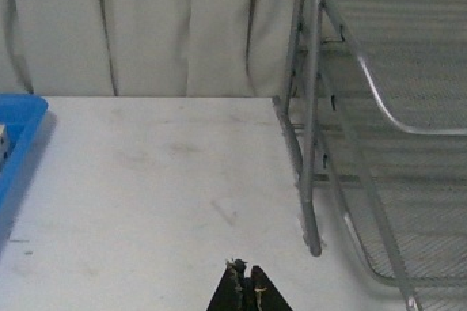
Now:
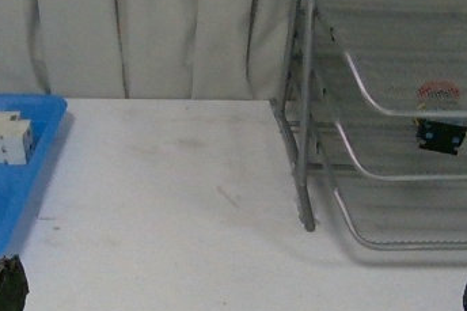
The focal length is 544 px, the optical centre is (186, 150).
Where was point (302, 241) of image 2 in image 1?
[306, 267]
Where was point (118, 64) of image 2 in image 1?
[105, 60]
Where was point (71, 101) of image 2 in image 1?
[54, 100]
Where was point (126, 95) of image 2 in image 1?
[115, 93]
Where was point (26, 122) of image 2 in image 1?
[0, 128]
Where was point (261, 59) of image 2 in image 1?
[262, 53]
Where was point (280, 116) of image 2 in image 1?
[283, 116]
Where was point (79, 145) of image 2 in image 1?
[60, 153]
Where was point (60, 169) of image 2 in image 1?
[37, 180]
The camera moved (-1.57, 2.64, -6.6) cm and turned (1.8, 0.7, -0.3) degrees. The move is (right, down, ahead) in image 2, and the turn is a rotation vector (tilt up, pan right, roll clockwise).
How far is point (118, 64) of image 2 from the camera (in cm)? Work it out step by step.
Match in image 1: (105, 60)
Lens distortion: small
Corrected for the turn = (105, 60) rotated by (-1.8, -0.7, 0.3) degrees = (99, 77)
Shift in x = 99 - 118 = -19 px
Pixels from centre = 99 - 186 = -87 px
Depth = (focal length * move right - pixels from centre * move ahead) / shift = (544 * (-1.57) - (-87) * (-6.6)) / (-19) = (-854.08 - 574.2) / (-19) = -1428.28 / (-19) = 75.2 cm
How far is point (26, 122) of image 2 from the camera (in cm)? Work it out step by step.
Match in image 1: (0, 128)
Lens distortion: small
Corrected for the turn = (0, 128) rotated by (-1.8, -0.7, 0.3) degrees = (-7, 144)
Shift in x = -7 - 26 = -33 px
Pixels from centre = -7 - 186 = -193 px
Depth = (focal length * move right - pixels from centre * move ahead) / shift = (544 * (-1.57) - (-193) * (-6.6)) / (-33) = (-854.08 - 1273.8) / (-33) = -2127.88 / (-33) = 64.5 cm
